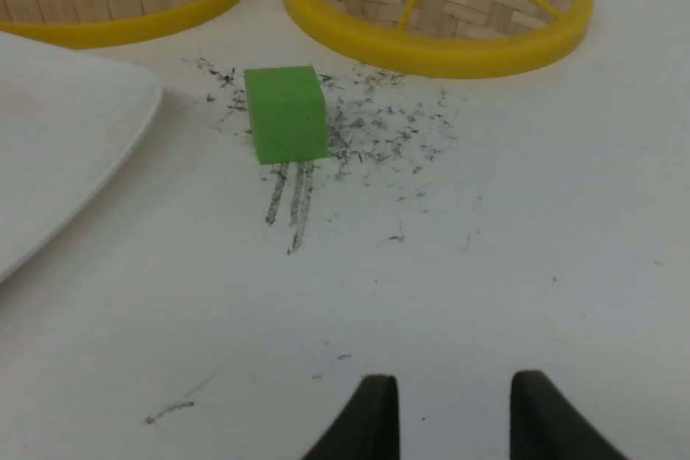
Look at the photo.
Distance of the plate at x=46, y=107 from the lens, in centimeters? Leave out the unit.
34.5
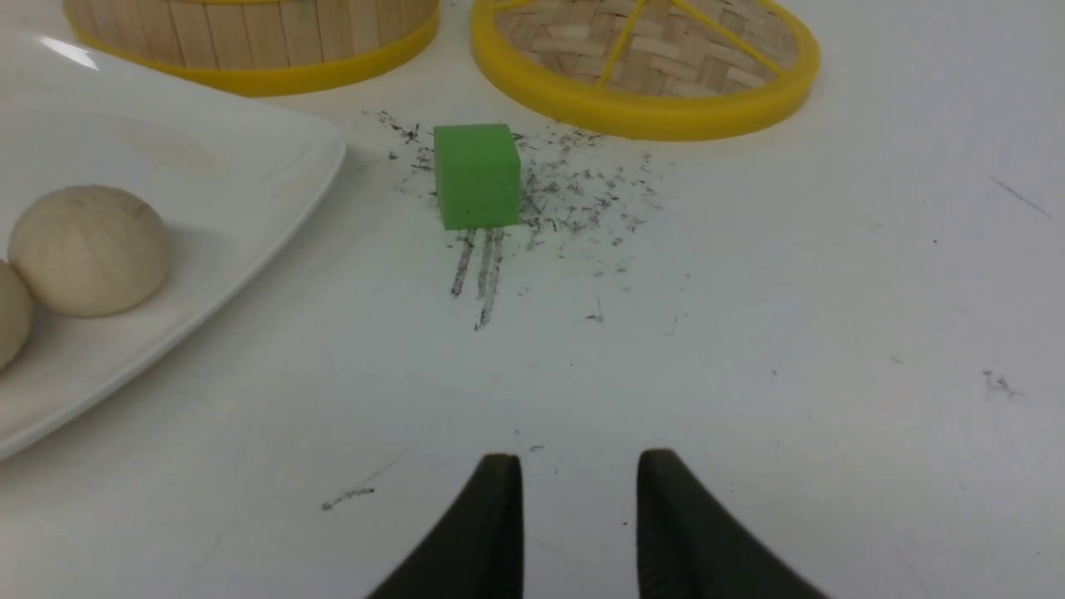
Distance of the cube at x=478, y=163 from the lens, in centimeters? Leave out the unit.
32.8
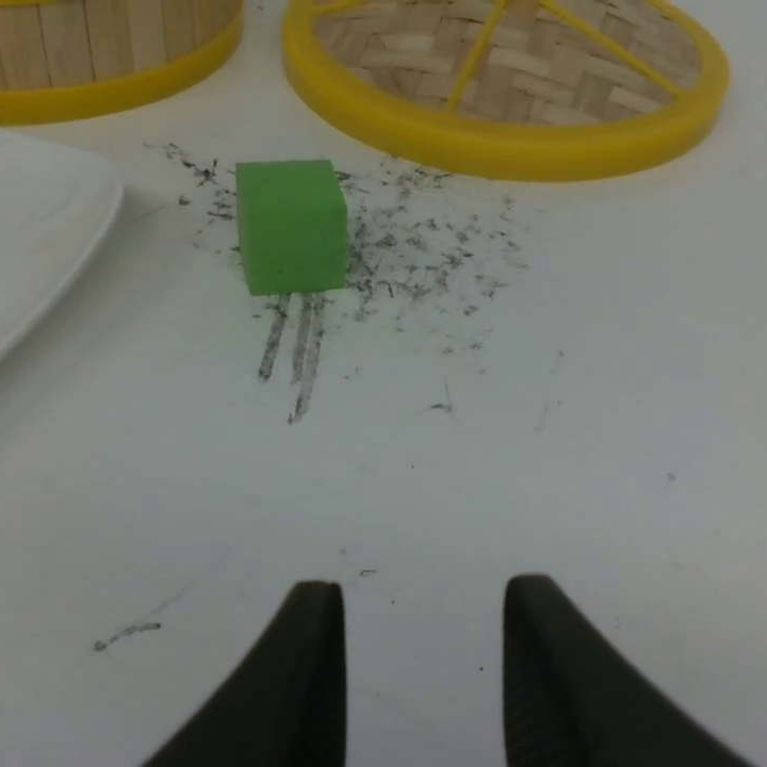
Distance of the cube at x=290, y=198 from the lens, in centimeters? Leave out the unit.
33.2
